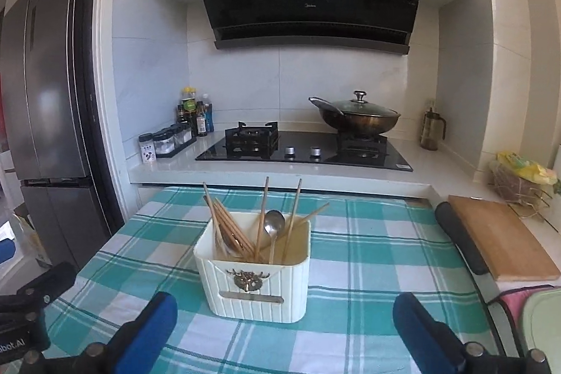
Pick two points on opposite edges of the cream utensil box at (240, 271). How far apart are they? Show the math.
Actual span ≈ 15.1 cm
Edges: (198, 271), (308, 272)
Span in pixels = √((308 - 198)² + (272 - 271)²) = 110 px
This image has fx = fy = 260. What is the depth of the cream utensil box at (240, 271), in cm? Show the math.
Distance = focal length · actual span / span in pixels = 260 · 15.1 / 110 = 35.7 cm
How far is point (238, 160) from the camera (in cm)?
85.8
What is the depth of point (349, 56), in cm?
102.9
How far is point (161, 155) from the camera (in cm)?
91.0
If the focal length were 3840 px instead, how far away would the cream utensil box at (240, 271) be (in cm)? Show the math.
Distance = focal length · actual span / span in pixels = 3840 · 15.1 / 110 = 527.1 cm
